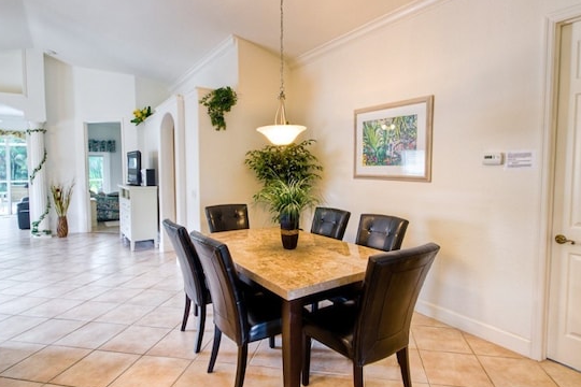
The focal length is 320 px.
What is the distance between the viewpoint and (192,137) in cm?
429

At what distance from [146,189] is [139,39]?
2.40m

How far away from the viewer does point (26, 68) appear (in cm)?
620

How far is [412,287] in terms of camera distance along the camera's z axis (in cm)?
170

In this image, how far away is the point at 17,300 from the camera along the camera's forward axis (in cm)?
349

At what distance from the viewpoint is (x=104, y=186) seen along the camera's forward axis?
11.5 meters

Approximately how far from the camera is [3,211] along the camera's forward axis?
9.51 metres

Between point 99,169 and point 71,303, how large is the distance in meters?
9.15

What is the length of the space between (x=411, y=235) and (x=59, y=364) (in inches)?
119

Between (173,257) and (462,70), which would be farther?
(173,257)

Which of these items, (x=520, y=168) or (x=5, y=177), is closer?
(x=520, y=168)

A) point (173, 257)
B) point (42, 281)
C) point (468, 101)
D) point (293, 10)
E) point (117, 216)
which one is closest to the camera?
point (468, 101)

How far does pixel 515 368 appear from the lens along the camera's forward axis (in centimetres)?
221

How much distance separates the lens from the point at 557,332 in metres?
2.25

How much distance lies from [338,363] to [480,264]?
1.38 meters

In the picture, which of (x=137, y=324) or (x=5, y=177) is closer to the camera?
(x=137, y=324)

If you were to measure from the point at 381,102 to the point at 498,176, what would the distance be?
53.7 inches

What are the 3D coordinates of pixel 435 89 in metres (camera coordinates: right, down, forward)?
(1.29, -0.93, 2.79)

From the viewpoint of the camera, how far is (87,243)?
607 cm

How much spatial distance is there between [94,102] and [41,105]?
2.94ft

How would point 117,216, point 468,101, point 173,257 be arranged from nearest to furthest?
point 468,101
point 173,257
point 117,216

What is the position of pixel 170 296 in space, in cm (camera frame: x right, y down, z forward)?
(-131, 112, 357)

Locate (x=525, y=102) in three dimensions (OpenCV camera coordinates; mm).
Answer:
(1686, -653, 2235)
